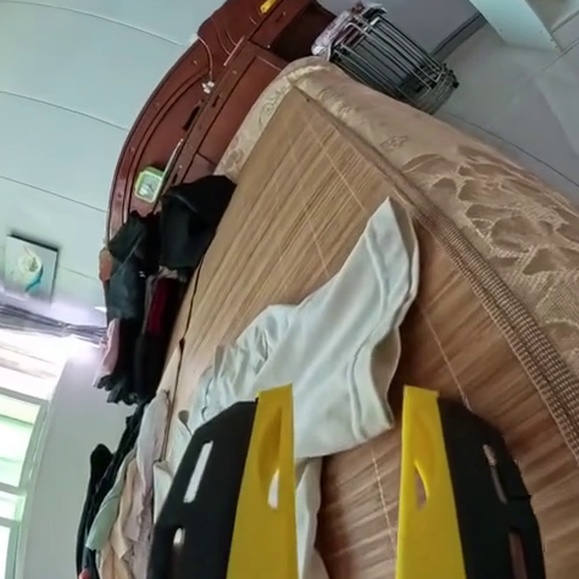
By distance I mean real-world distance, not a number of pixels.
(1) Quick check: how far is point (262, 536) from point (212, 499)?
Solution: 1.7 cm
(2) Give the depth of point (323, 178) relative to the camera.
Solution: 42.8 cm
(3) what is distance of point (339, 110) to the camera
Solution: 54.4 cm
(4) Point (212, 499) or point (218, 133), which one's closer?
Solution: point (212, 499)
(5) Tell me the distance from the camera to point (367, 160).
Solution: 33.2 cm
(6) Quick one: depth of point (262, 536)?
Solution: 5.8 cm
